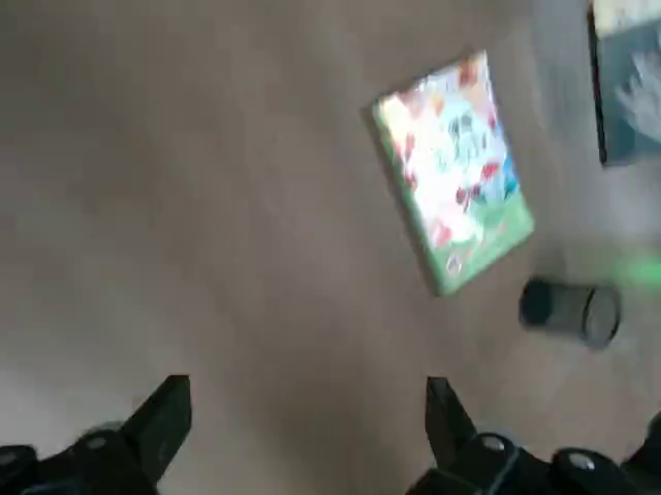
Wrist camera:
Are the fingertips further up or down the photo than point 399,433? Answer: up
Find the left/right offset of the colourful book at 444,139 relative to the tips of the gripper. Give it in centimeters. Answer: 13.4 centimeters right
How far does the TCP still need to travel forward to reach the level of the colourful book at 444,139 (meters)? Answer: 0.336 meters
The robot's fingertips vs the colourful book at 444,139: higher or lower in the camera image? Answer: lower
